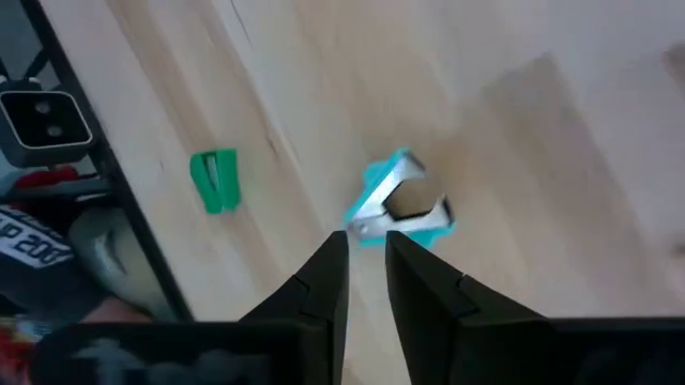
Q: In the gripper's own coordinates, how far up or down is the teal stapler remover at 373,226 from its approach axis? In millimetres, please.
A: down 22 mm
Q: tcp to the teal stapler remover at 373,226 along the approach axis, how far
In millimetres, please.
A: 63 mm
